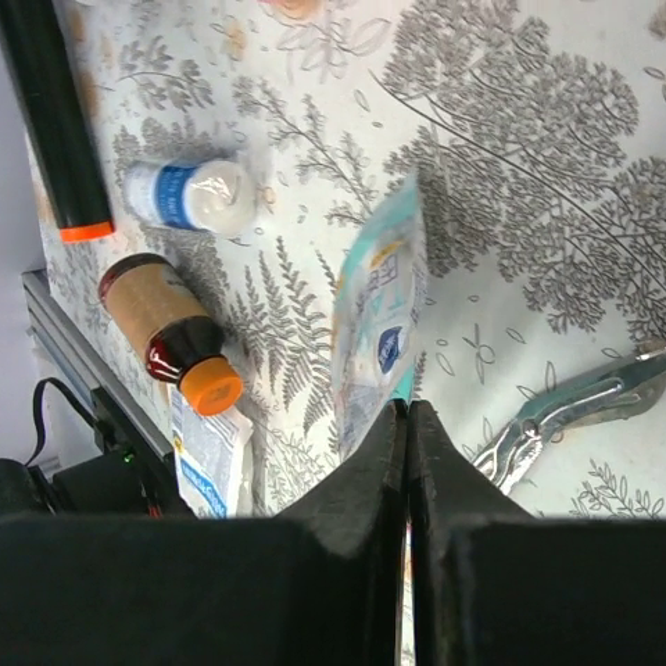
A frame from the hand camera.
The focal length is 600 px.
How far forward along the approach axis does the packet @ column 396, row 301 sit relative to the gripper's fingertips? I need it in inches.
approximately 1.3 inches

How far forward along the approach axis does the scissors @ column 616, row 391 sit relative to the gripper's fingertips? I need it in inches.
approximately 0.6 inches

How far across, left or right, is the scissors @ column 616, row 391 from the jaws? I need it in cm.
right 5.8 centimeters

